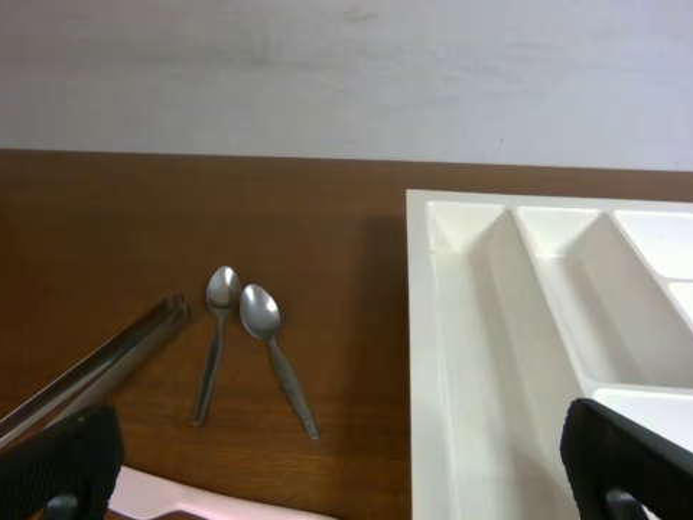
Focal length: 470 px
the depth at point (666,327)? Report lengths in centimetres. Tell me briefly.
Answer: Its depth is about 31.1 cm.
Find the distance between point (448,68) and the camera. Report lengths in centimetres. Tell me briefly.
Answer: Around 55.8 cm.
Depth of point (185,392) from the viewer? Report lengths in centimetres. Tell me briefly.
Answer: The depth is 30.8 cm.
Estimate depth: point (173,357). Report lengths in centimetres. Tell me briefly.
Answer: 33.3 cm.
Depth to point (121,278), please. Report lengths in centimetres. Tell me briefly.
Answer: Point (121,278) sits about 41.1 cm away.
